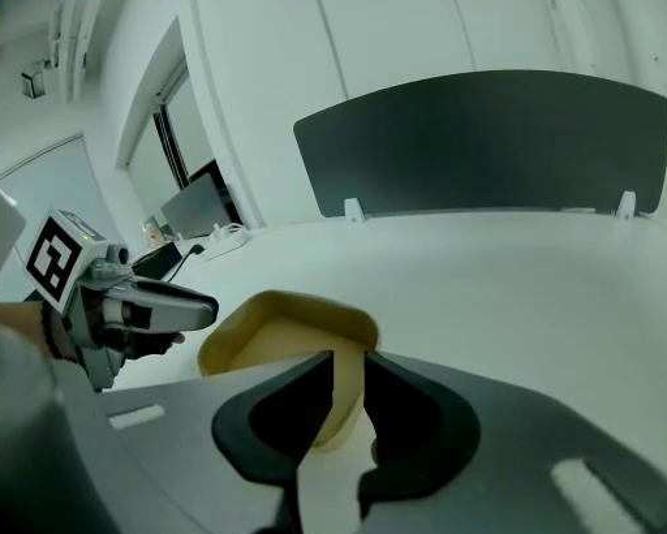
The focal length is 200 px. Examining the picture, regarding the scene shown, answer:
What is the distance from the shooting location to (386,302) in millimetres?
225

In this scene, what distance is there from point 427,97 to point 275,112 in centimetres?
44.4

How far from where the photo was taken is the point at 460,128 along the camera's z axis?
9.55 inches

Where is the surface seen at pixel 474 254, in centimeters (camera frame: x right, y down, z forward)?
(19.8, -1.6, 23.7)

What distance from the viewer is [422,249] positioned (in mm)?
286

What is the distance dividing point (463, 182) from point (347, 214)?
0.829 feet

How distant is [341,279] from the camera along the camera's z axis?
11.33 inches

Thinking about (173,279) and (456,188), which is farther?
(173,279)

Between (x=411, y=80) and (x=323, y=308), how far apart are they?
494mm

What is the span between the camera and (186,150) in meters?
0.997

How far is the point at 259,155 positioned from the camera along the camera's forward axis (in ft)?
1.934

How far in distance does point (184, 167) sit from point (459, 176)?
1575 mm

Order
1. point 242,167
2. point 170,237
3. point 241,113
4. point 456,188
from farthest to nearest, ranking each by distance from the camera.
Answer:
point 170,237
point 242,167
point 241,113
point 456,188

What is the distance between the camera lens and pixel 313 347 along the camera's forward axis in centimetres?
19.2

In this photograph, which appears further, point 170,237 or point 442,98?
point 170,237

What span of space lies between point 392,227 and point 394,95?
0.244m

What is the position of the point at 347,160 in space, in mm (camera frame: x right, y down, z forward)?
(26, -219, 372)

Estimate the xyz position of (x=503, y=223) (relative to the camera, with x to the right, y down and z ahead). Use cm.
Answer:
(29.7, -7.4, 27.0)

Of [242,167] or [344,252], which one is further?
[242,167]

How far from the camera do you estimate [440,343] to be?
161mm

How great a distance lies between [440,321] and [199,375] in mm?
292

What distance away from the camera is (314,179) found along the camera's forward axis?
0.433m

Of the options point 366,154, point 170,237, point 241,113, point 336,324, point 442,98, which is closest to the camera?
point 336,324
